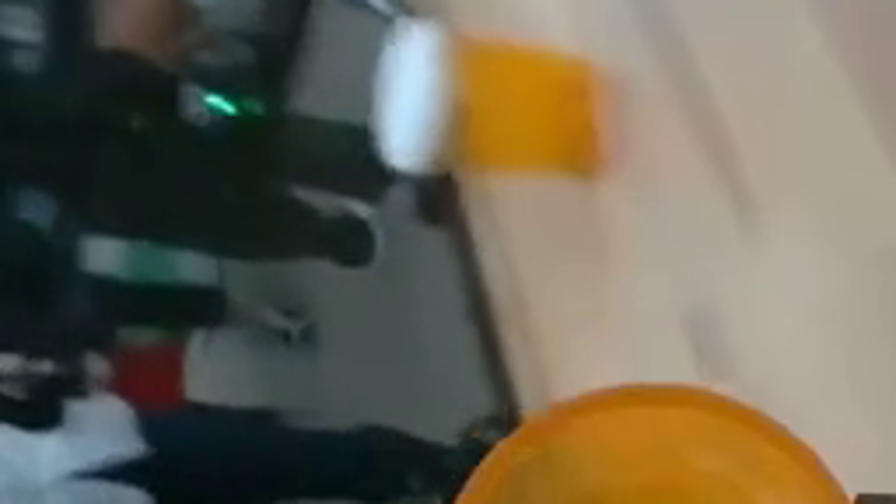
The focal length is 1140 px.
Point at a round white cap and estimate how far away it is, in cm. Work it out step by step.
Position in the image: (414, 78)
Endpoints: (413, 19), (413, 173)
Span in the image = 173 - 19 = 154 px
Real span: about 4.6 cm
Depth = focal length * real span / span in the image = 1140 * 4.6 / 154 = 34.1 cm
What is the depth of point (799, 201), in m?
0.28
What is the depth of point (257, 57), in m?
0.73
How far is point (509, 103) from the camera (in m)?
0.34
